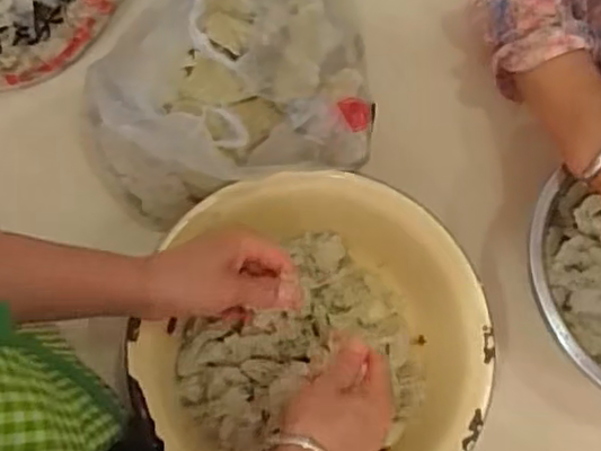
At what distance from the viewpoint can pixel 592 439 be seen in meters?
0.655

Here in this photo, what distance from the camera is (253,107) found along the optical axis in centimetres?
66.1

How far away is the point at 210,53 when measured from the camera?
2.109 feet

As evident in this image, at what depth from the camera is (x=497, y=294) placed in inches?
27.77

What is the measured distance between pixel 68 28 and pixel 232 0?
0.162 m

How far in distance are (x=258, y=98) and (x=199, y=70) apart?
5.9 centimetres

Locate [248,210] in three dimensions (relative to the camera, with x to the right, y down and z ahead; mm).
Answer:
(-45, -14, 635)

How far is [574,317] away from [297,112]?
310 mm

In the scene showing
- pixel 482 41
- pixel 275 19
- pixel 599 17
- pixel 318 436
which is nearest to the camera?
pixel 318 436

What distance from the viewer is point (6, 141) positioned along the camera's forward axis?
68.8 centimetres

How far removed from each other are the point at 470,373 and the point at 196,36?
1.197 ft

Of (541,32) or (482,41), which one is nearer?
(541,32)

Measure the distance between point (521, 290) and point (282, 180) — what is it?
26.9 centimetres

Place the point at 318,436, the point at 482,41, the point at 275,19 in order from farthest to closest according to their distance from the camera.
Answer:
the point at 482,41 > the point at 275,19 > the point at 318,436

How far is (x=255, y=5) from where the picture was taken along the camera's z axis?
26.22 inches

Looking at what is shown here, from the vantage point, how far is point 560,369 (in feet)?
2.218

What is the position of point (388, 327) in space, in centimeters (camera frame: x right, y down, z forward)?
(7.9, 9.0, 66.1)

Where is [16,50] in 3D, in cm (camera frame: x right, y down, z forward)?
(-25.8, -16.0, 66.0)

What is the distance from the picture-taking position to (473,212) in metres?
0.734

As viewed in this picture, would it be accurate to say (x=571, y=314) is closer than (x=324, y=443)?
No

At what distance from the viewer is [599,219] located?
688 millimetres

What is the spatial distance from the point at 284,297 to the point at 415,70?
1.096ft

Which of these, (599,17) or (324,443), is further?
(599,17)
